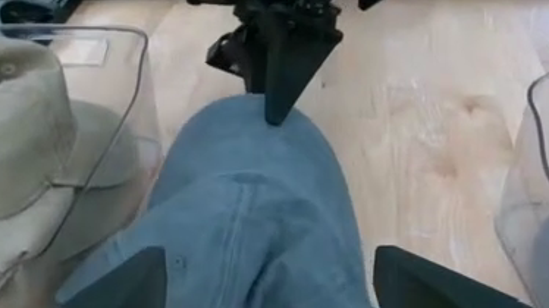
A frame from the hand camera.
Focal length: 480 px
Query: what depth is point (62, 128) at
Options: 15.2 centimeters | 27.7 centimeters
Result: 27.7 centimeters
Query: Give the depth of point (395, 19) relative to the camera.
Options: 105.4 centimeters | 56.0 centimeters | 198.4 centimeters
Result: 56.0 centimeters
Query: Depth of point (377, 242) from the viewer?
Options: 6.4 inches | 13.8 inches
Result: 13.8 inches
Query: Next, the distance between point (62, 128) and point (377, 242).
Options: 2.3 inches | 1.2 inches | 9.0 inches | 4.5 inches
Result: 9.0 inches
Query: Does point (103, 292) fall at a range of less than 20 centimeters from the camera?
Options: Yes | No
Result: Yes
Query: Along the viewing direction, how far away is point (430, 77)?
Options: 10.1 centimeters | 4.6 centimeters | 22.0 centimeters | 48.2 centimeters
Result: 48.2 centimeters
